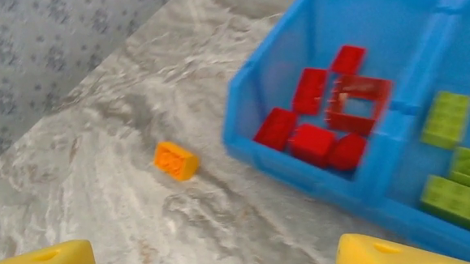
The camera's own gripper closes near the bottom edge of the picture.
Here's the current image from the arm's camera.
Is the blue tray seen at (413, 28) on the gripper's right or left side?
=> right
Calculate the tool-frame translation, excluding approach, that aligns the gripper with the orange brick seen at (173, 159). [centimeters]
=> 4.6 left, then 12.3 down
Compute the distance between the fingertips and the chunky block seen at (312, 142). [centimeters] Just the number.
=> 27.4
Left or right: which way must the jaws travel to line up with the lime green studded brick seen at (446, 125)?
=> right
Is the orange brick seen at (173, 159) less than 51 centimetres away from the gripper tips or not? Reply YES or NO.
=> YES.
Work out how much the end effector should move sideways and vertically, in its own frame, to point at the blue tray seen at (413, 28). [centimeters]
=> 22.9 right, then 2.7 up
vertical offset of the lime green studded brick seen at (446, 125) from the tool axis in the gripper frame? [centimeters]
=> 6.3 down
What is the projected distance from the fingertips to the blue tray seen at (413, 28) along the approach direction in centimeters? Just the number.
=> 30.2
